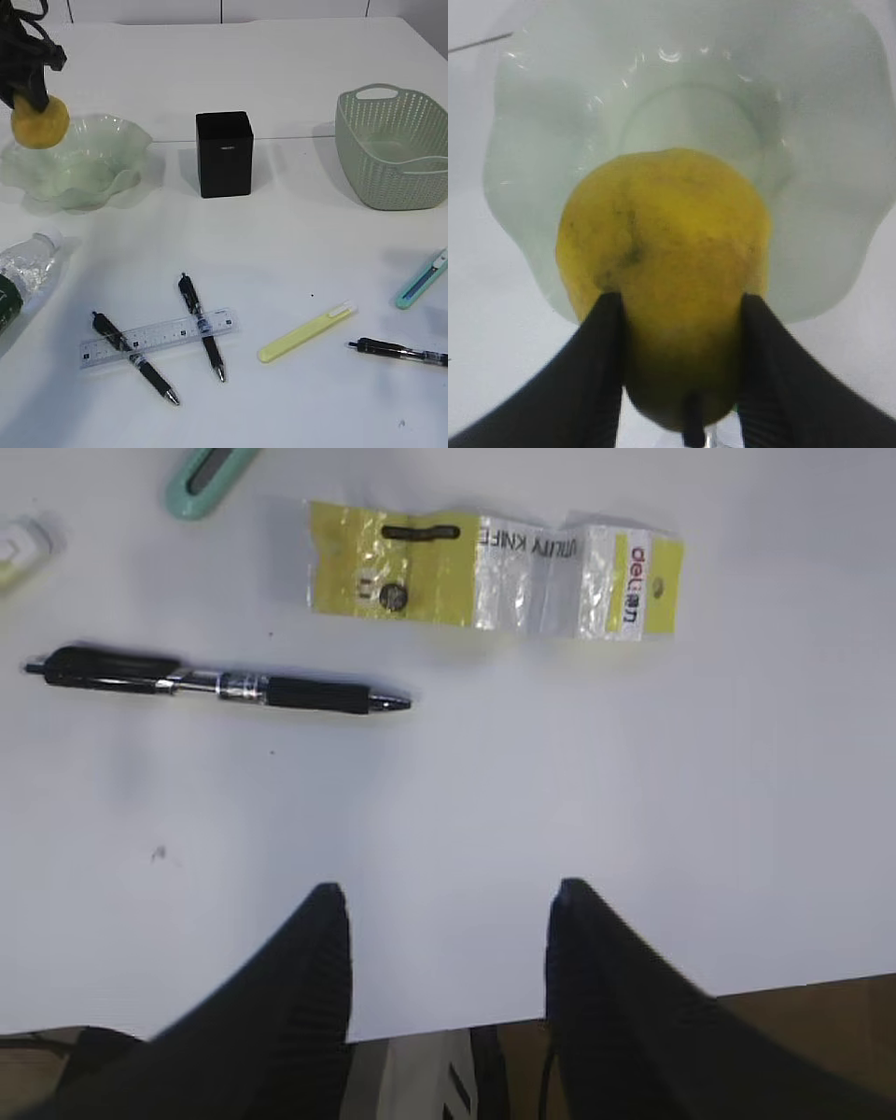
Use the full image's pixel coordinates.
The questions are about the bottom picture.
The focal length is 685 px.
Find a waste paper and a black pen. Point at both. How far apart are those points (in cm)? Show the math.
Waste paper: pixel (490, 566), depth ≈ 24.2 cm
Black pen: pixel (226, 683), depth ≈ 25.9 cm
Offset in the image plane ≈ 10.6 cm
Depth offset = 25.9 - 24.2 = 1.7 cm
Distance = √(offset in the image plane² + depth offset²) = √(10.6² + 1.7²) = 10.7 cm
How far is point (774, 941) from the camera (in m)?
0.281
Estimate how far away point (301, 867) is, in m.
0.282
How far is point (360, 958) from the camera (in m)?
0.290
